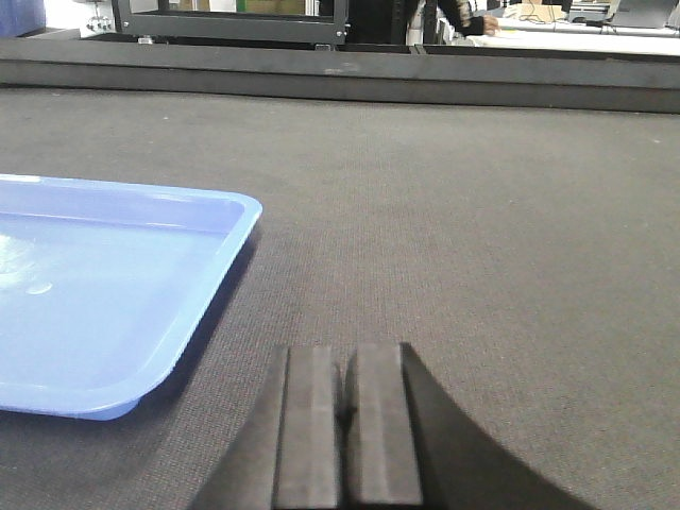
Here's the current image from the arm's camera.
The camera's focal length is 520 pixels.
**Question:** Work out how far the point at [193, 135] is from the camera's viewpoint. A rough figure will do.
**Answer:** 72 centimetres

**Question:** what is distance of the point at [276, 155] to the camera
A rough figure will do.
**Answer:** 67 centimetres

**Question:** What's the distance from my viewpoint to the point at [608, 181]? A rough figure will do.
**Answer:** 62 centimetres

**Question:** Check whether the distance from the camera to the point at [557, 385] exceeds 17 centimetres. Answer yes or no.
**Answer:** yes

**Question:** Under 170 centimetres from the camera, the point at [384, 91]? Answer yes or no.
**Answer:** yes

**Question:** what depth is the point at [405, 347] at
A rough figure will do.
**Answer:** 11 centimetres

